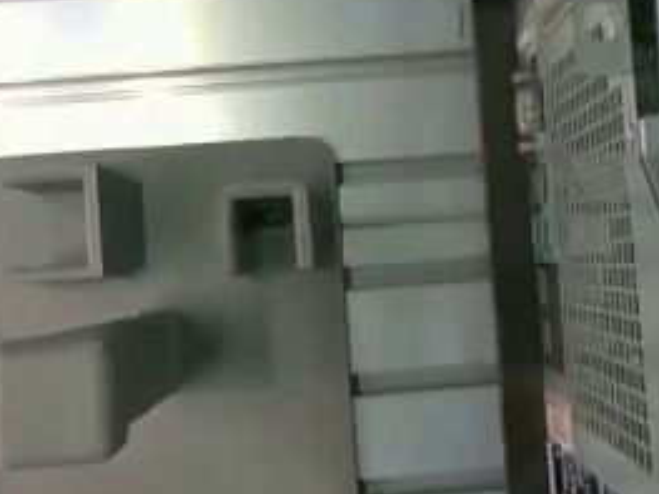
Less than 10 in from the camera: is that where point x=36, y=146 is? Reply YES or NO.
NO
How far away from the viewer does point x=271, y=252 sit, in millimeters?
About 363 mm from the camera.
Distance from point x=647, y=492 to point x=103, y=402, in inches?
~5.1 in
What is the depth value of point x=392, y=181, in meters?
About 0.376 m from the camera.
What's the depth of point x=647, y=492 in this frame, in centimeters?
It's about 23.4 cm away.
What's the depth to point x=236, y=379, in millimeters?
It's 370 mm away.
